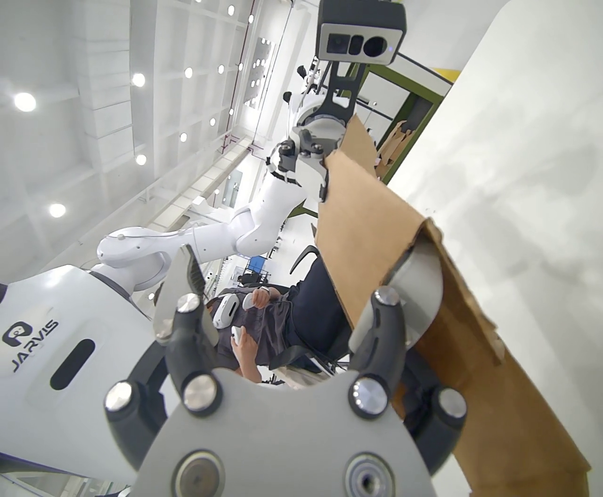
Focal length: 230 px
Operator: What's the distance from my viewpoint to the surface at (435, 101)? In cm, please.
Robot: It's 70.9 cm away.
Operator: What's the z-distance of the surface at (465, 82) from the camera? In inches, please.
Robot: Roughly 14.9 in from the viewpoint.
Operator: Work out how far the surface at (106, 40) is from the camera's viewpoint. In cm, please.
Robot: Around 319.0 cm.
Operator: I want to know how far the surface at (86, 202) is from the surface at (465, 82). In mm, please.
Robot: It comes to 5548 mm.
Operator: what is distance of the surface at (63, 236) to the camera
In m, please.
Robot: The surface at (63, 236) sits about 3.718 m away.
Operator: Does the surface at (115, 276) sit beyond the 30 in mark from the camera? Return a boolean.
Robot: False
